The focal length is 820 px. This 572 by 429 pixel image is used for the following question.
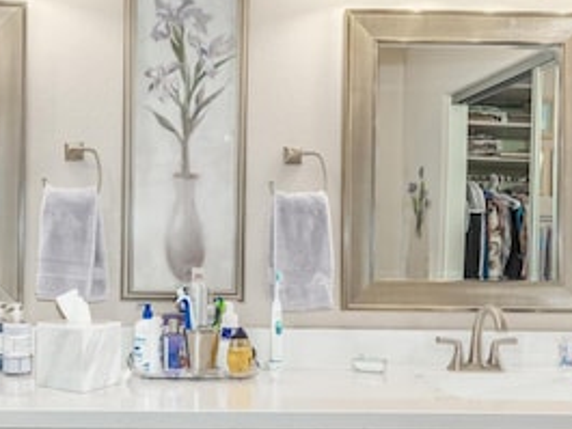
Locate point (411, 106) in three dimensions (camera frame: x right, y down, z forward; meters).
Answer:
(0.32, -0.28, 2.29)

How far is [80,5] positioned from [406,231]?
106cm

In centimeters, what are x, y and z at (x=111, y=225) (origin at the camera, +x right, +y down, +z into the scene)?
(-46, 3, 214)

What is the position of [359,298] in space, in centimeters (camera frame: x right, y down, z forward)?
(19, 23, 226)

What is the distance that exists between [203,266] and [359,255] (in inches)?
16.5

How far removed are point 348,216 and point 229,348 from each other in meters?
0.55

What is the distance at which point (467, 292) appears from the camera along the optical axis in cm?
231

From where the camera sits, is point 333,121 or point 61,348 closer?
point 61,348

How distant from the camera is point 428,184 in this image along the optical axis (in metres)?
2.29

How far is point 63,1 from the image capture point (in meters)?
2.14

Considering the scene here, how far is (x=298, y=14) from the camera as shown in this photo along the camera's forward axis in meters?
2.27

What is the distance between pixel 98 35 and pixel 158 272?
0.65 meters

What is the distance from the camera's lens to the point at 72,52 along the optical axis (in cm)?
214

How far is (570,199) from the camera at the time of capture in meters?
2.38

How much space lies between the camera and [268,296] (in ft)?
7.24

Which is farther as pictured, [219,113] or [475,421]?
[219,113]

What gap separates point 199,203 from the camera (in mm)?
2185

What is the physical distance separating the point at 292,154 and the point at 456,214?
0.47 metres

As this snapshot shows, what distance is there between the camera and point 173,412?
1.51 meters

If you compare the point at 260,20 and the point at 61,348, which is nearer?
the point at 61,348

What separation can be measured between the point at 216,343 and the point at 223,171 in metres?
0.50
